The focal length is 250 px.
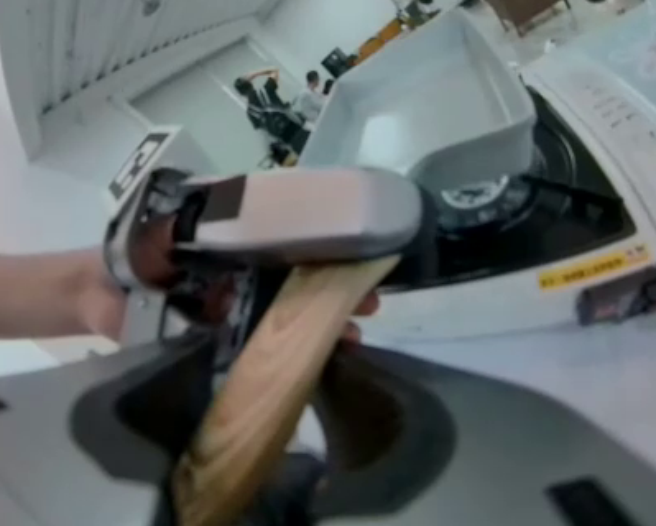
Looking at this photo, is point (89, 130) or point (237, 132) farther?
point (237, 132)

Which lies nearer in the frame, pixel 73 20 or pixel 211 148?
pixel 73 20

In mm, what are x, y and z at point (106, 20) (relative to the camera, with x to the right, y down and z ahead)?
(-1742, -2003, 873)

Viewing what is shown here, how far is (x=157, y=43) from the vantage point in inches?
71.96

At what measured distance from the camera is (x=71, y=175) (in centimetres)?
135.4

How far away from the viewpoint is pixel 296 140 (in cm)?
195.7

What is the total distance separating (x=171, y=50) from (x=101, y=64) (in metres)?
1.35

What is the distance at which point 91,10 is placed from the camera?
0.67 metres

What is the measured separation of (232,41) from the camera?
328.9 centimetres

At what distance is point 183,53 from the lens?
232.3cm

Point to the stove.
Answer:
[582,247]

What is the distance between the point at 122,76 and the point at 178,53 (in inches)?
43.26

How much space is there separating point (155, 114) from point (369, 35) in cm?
447.8

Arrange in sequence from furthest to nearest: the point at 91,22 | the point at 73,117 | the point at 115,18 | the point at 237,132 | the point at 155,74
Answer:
1. the point at 237,132
2. the point at 155,74
3. the point at 73,117
4. the point at 115,18
5. the point at 91,22

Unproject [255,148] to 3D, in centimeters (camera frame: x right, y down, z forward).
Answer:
(-108.4, -178.9, 346.7)

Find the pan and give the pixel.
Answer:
(418, 115)

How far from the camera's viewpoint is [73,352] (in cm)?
129.6

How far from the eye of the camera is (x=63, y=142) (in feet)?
4.12

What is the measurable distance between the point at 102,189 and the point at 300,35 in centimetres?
507.9
